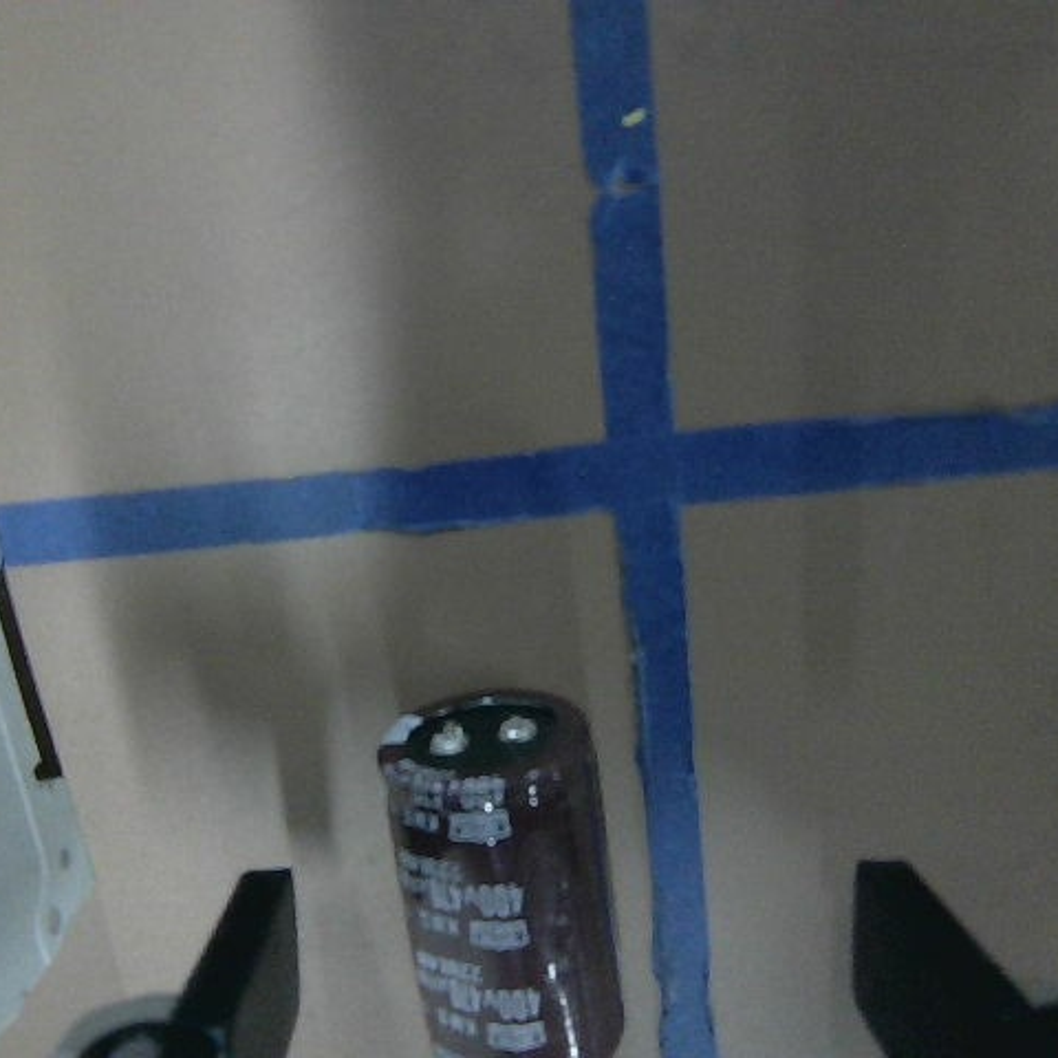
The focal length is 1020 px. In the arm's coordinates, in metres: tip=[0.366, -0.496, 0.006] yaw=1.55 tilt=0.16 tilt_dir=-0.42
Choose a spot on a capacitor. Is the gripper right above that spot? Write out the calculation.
Capacitor: at (503, 884)
Going straight down, the gripper lands at: (567, 898)
Error right in the picture ~ -0.009 m
Error up in the picture ~ 0.017 m
Picture right, in the arm's axes = (cos(yaw), sin(yaw)) = (cos(1.55), sin(1.55)) = (0.021, 1.000)
Picture up, in the arm's axes = (-sin(yaw), cos(yaw)) = (-1.000, 0.021)
Move = error right * picture right + error up * picture up = -0.009 * (0.021, 1.000) + 0.017 * (-1.000, 0.021) = (-0.017, -0.009) m
Goal = tip + move = (0.366, -0.496) + (-0.017, -0.009) = (0.349, -0.505) m
Distance to move = sqrt((-0.017)**2 + (-0.009)**2) = 0.019 m
Lined up (within 0.02 m)? 0.019 < 0.02, so yes
